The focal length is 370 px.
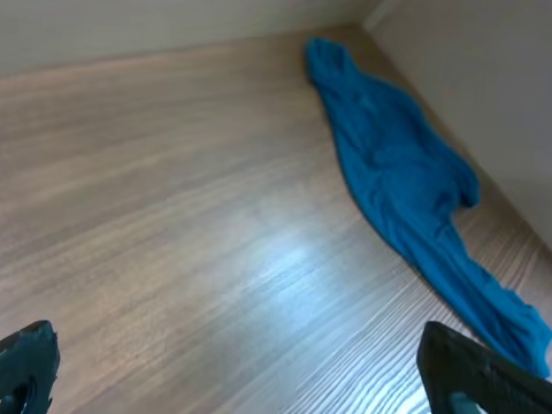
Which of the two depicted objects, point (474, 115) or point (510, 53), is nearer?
point (510, 53)

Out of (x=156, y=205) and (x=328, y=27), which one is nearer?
(x=156, y=205)

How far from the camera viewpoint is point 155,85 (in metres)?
0.534

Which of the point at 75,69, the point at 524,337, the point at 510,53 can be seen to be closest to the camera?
the point at 75,69

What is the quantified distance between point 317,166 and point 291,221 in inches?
4.97

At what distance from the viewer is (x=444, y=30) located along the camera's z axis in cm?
82.7

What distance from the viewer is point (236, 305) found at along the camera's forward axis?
440 mm

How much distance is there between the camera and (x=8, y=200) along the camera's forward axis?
369mm

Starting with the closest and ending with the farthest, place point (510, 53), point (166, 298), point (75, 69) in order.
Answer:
1. point (166, 298)
2. point (75, 69)
3. point (510, 53)

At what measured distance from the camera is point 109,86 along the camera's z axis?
494mm

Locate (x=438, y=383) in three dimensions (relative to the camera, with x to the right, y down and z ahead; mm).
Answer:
(38, 41, 91)

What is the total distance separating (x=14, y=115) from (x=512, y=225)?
2.942ft

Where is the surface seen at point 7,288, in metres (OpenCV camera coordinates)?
(-0.258, 0.078, 0.334)

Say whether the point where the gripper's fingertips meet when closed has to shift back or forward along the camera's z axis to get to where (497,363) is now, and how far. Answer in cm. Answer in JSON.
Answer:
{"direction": "back", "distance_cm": 2.1}

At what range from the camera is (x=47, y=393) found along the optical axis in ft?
0.287

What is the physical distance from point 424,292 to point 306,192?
241 mm

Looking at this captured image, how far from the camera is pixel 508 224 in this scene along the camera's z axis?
80.2cm

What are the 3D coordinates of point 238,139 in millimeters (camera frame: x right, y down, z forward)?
(-57, -102, 563)

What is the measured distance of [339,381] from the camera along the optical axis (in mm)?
459

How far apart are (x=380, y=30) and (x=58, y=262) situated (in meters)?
0.871

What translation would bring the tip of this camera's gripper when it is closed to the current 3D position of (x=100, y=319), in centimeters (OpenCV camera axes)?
(-16.8, 8.0, 26.7)

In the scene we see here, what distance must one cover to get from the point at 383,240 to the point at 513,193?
42.0cm

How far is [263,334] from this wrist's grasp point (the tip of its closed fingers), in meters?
0.364

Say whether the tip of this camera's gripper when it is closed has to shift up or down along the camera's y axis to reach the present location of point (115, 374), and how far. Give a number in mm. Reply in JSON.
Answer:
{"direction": "down", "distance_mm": 128}

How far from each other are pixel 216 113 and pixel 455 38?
57.2 centimetres

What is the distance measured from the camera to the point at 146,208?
1.445 ft
